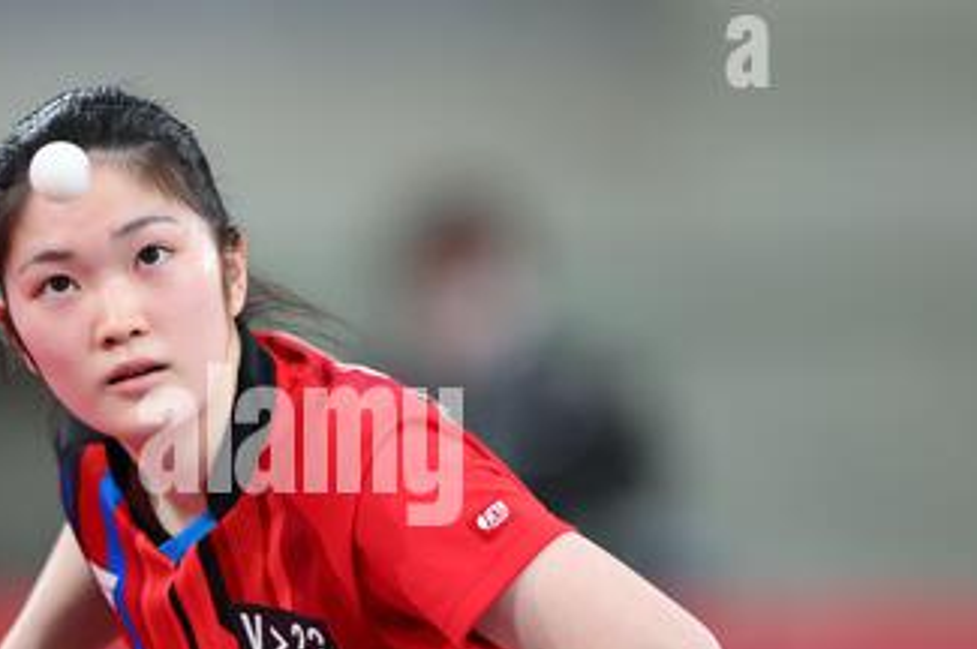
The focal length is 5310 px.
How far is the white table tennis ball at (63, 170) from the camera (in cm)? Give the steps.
Edges: (27, 171), (91, 171)
Real size ~ 4.3 cm
Apparent size = 91 - 27 = 64 px
Distance from the camera = focal length * real size / apparent size = 5310 * 4.3 / 64 = 356.8 cm
